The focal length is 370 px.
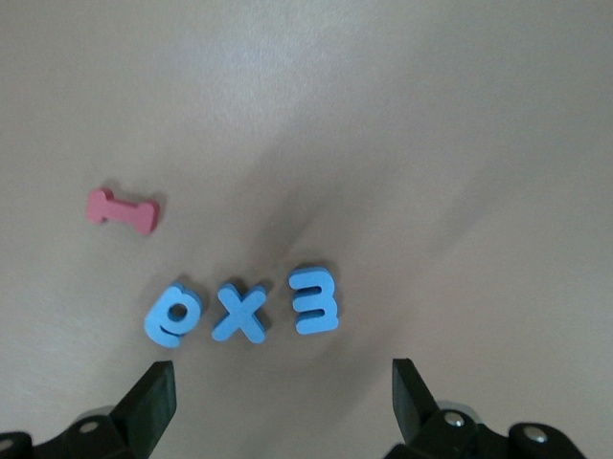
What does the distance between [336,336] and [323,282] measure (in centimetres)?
3.9

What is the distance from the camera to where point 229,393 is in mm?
222

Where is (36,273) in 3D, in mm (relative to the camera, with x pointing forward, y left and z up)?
(193, 143, -23)

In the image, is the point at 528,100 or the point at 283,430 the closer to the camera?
the point at 528,100

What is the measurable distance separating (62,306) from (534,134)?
0.894ft

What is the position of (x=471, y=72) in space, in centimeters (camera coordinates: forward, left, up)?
(18.8, -8.3, 8.1)

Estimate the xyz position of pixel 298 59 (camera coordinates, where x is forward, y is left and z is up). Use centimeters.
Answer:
(17.9, 0.5, 8.3)

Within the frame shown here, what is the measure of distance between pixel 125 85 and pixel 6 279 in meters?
0.120

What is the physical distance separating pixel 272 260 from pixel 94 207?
0.304ft

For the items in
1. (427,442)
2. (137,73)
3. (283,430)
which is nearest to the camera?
(427,442)

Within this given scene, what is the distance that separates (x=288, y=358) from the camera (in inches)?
8.66

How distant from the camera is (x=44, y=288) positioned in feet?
0.642

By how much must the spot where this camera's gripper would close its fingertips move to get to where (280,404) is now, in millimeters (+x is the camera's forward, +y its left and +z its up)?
(64, 7, -47)

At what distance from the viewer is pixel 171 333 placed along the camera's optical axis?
0.666 feet

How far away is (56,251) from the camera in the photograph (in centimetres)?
19.2

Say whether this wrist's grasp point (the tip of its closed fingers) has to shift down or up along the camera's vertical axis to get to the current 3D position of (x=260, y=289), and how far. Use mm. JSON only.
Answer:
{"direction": "up", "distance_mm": 28}

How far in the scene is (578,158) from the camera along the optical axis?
205 mm

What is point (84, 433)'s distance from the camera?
10.0 cm

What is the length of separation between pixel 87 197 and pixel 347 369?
174 millimetres

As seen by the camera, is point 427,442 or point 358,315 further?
point 358,315

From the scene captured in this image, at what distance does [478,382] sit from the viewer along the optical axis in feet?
0.778

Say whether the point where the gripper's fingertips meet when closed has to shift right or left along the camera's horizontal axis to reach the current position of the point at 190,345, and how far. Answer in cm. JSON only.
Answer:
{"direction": "left", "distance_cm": 5.7}

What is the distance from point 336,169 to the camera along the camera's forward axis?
7.65 inches

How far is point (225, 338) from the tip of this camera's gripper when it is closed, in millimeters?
54

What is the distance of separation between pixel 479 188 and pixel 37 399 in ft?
0.911

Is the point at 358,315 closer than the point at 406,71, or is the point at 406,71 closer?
the point at 406,71

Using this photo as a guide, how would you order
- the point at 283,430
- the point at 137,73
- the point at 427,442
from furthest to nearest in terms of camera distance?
the point at 283,430, the point at 137,73, the point at 427,442
